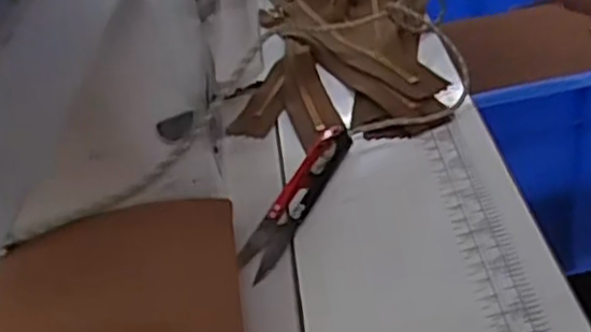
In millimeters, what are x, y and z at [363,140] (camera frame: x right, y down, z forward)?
(37, -14, 417)

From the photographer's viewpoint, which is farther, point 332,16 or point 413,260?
point 332,16

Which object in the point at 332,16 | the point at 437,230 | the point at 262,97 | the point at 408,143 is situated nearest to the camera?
the point at 437,230

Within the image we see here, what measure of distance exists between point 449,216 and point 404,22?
0.182 metres

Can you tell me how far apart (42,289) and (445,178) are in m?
0.194

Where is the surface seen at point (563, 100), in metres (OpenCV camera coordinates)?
(0.191, -0.047, 0.545)

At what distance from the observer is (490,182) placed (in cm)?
37.4

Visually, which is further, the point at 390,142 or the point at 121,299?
the point at 390,142

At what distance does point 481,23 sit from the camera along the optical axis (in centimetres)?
74.4

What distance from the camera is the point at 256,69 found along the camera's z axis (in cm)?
37.6

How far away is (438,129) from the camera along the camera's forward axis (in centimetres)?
41.3

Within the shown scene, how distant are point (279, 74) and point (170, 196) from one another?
0.536 feet

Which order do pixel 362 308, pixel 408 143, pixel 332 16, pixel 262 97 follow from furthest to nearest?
1. pixel 332 16
2. pixel 262 97
3. pixel 408 143
4. pixel 362 308

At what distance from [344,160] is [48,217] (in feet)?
0.494

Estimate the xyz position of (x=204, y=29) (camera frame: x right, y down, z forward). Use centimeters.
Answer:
(-5.4, -8.1, 46.1)

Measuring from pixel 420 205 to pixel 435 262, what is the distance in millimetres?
41

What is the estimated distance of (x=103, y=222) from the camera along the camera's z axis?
0.343m

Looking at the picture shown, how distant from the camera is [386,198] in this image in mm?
378

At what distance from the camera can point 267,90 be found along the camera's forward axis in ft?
1.549

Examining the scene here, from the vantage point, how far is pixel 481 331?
0.998ft

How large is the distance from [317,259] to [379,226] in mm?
35

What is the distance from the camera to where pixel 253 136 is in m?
0.449
